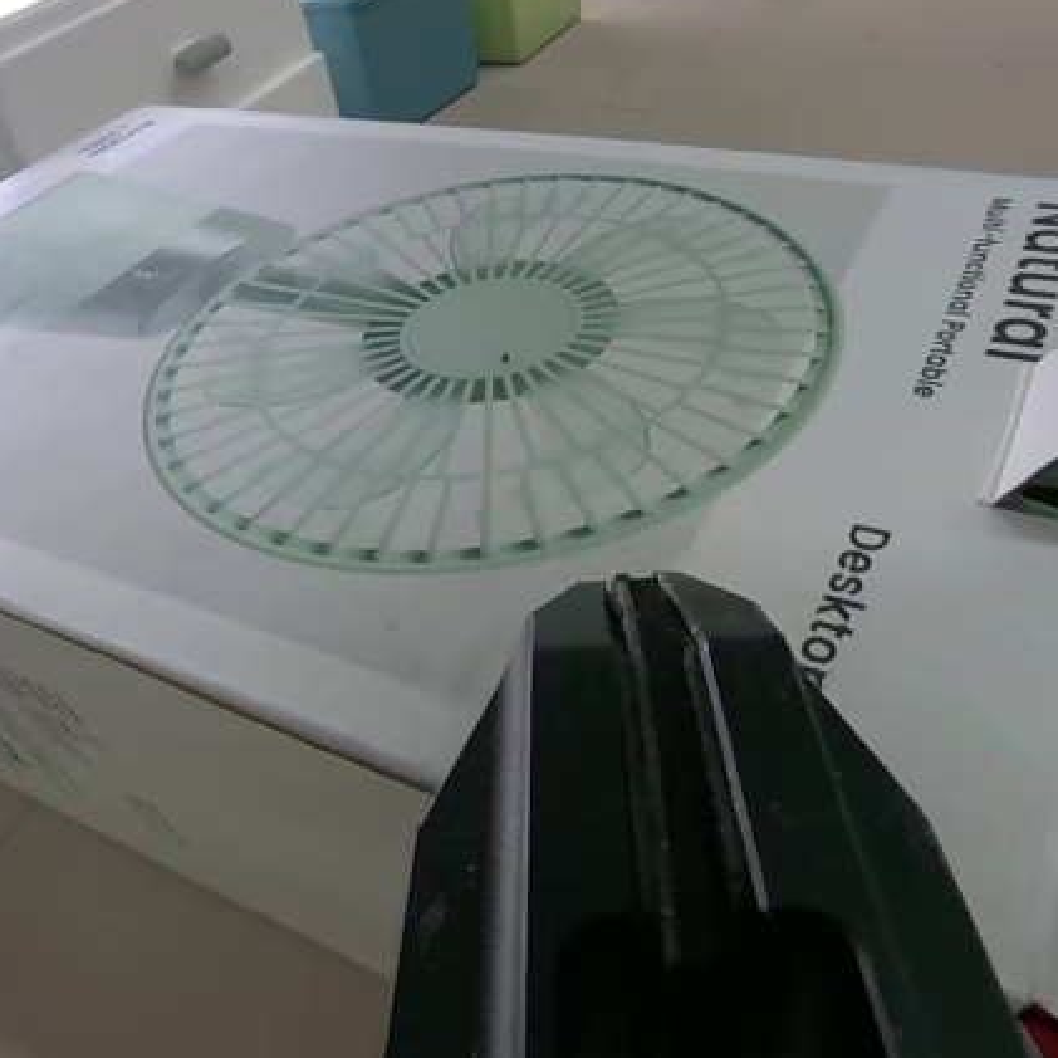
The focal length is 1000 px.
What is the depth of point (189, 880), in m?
0.18
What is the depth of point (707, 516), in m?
0.12
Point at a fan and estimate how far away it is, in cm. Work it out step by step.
Position in the image: (498, 373)
Endpoints: (148, 426), (836, 320)
Span in pixels = √((836 - 148)² + (426 - 320)²) = 696 px
Actual span ≈ 10.3 cm
Distance = focal length × actual span / span in pixels = 1000 × 10.3 / 696 = 14.8 cm
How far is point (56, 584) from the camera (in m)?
0.12
